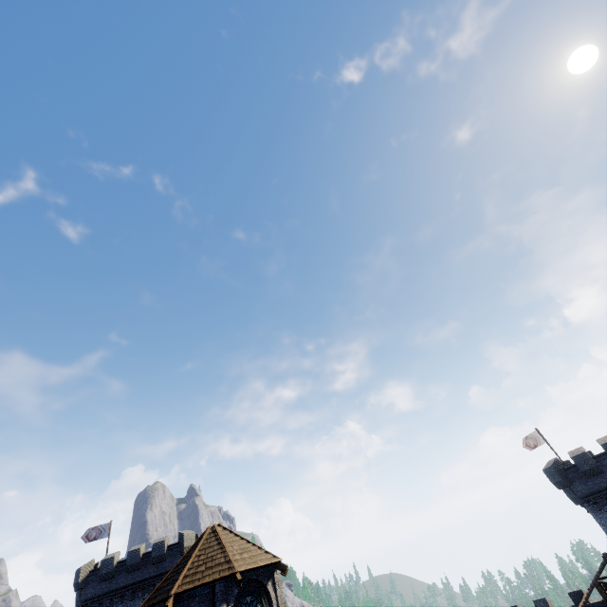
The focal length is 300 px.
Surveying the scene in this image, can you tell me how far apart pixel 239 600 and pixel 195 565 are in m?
2.24

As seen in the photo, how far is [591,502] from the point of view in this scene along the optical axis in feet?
86.8

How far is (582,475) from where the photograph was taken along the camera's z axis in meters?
27.0

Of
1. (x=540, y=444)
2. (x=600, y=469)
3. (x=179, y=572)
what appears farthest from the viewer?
(x=540, y=444)

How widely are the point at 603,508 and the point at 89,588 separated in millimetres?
48527

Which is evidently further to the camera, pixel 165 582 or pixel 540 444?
pixel 540 444

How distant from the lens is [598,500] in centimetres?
2622

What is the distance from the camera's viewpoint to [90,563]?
31.8 m

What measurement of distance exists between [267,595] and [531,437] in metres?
36.0

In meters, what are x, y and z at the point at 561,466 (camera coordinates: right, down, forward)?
(23.98, 15.15, 28.27)

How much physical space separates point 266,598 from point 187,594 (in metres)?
3.42

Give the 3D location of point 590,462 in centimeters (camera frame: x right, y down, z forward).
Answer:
(2520, 1395, 2666)

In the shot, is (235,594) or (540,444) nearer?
(235,594)

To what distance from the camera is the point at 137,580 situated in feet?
101

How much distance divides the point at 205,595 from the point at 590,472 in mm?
32626

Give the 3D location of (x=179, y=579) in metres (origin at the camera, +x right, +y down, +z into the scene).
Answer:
(-4.94, 10.99, 12.10)

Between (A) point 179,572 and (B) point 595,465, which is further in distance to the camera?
(B) point 595,465

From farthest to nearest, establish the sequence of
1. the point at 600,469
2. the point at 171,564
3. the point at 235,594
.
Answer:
the point at 171,564 > the point at 600,469 > the point at 235,594

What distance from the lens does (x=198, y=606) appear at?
37.7ft

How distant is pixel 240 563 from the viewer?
41.4 ft

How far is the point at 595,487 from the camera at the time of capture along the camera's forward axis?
86.3ft

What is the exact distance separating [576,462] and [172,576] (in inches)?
1315

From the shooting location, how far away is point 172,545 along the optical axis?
3281 cm
